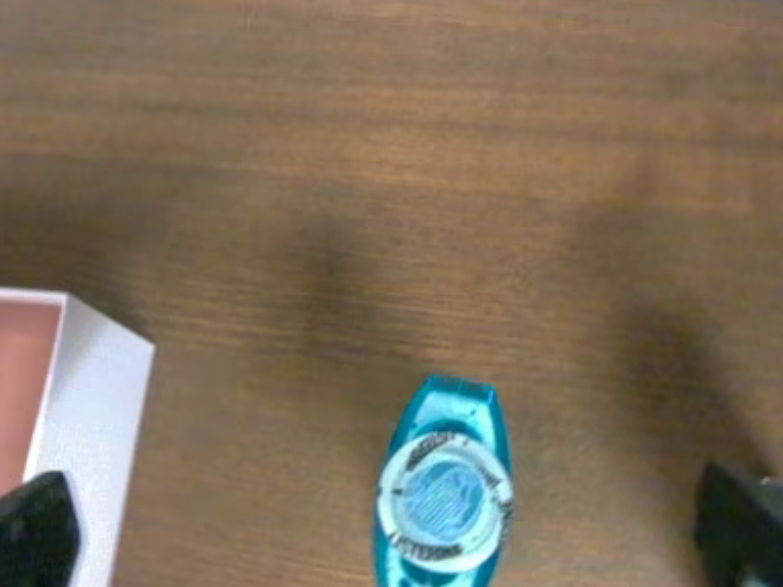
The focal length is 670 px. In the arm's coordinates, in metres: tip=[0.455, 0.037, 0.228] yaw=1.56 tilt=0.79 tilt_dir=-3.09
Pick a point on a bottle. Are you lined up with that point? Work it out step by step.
Bottle: pixel (446, 481)
Spot straight below the gripper: (381, 512)
Offset right in the image ≈ 0.015 m
Offset up in the image ≈ 0.006 m
Image right, in the arm's axes = (cos(yaw), sin(yaw)) = (cos(1.56), sin(1.56)) = (0.011, 1.000)
Image up, in the arm's axes = (-sin(yaw), cos(yaw)) = (-1.000, 0.011)
Move = offset right * image right + offset up * image up = 0.015 * (0.011, 1.000) + 0.006 * (-1.000, 0.011) = (-0.006, 0.015) m
Goal = tip + move = (0.455, 0.037) + (-0.006, 0.015) = (0.449, 0.052) m
Length of the move = sqrt((-0.006)^2 + 0.015^2) = 0.016 m
Lined up (within 0.02 m)? 0.016 < 0.02, so yes
